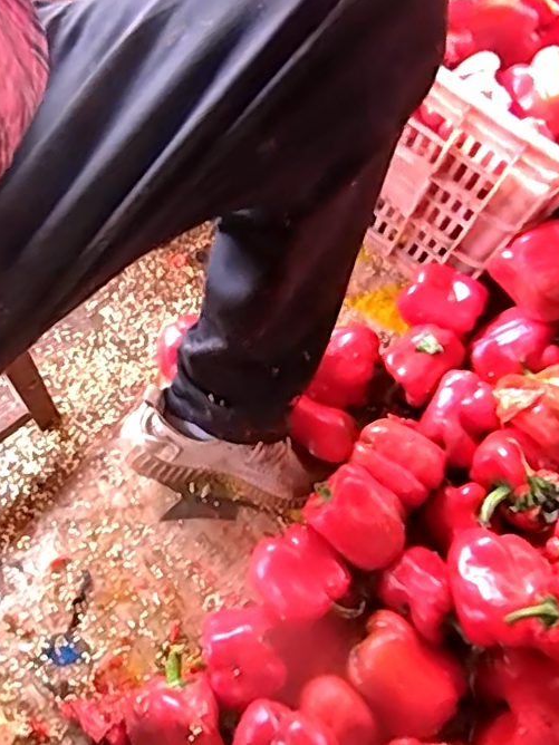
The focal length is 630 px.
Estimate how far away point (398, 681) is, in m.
0.568
